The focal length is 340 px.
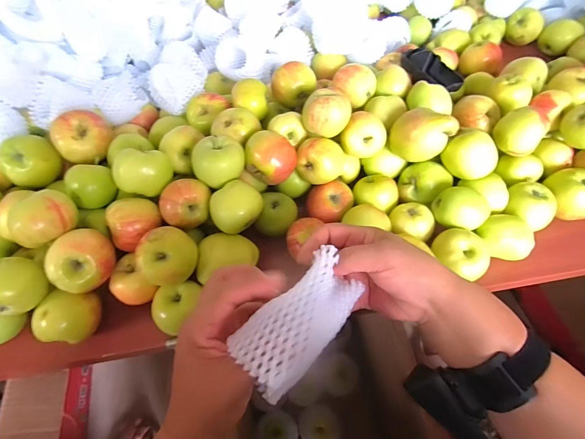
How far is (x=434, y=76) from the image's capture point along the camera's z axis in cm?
54.9

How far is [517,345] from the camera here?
269 millimetres

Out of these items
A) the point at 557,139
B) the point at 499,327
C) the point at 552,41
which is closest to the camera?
the point at 499,327

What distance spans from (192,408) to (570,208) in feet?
1.680

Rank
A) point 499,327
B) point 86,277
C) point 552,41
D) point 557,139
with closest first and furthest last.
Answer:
point 499,327 < point 86,277 < point 557,139 < point 552,41

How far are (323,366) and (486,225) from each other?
0.465 metres

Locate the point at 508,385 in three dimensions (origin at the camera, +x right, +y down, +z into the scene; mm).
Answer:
(164, 125, 263)

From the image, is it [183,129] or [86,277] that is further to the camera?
[183,129]

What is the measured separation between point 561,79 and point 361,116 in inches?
13.05

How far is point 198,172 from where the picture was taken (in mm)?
400

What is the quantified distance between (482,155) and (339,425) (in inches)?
22.65

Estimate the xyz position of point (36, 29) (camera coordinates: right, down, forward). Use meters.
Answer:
(-0.347, -0.257, 0.442)

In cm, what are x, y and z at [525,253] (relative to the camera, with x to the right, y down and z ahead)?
(28.6, 4.1, 41.9)

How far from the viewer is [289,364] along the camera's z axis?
0.221 m

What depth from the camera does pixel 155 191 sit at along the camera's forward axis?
0.403 m

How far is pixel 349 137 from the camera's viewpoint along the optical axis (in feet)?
1.448

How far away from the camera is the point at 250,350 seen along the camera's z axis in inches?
9.11

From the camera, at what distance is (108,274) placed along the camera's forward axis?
376 mm

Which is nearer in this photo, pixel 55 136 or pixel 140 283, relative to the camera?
pixel 140 283

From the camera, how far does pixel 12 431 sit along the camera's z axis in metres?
0.512

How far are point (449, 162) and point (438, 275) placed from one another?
22.5 cm

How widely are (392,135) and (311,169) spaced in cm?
12.0
